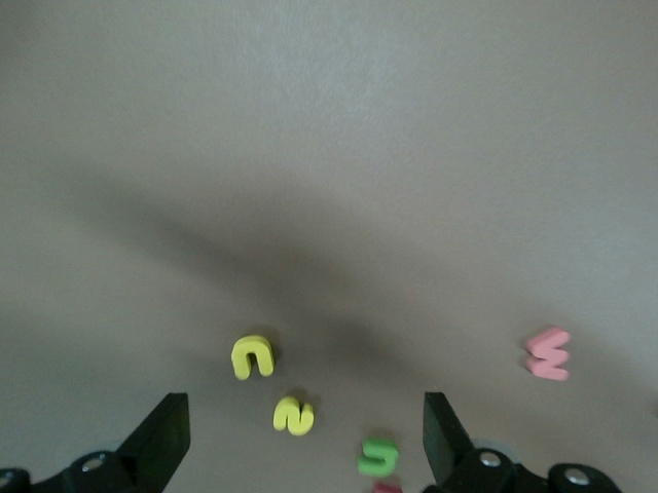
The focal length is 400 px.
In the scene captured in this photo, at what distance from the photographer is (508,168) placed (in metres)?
0.23

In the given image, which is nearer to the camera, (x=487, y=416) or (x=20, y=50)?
(x=20, y=50)

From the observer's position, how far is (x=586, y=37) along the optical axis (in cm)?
21.1

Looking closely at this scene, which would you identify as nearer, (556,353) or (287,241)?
(287,241)

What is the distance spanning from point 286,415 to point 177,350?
0.08m

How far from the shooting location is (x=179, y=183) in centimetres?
21.2

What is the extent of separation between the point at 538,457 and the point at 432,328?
0.14 metres

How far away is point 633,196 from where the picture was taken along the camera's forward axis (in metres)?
0.24

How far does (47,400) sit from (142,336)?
0.07 m

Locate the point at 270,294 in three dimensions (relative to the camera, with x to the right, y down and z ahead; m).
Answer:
(-0.036, 0.025, 0.234)

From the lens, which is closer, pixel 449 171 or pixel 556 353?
pixel 449 171

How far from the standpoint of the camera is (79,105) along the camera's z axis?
19.8 cm

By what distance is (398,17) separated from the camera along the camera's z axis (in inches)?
7.90

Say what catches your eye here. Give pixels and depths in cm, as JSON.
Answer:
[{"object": "green arch", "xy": [378, 454], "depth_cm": 26.4}, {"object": "yellow arch", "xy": [253, 343], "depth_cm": 23.6}]

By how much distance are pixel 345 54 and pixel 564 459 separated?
0.31m

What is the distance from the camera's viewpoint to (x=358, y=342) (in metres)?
0.25

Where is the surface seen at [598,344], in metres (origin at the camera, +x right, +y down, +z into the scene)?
(0.178, 0.062, 0.263)

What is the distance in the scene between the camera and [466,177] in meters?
0.23
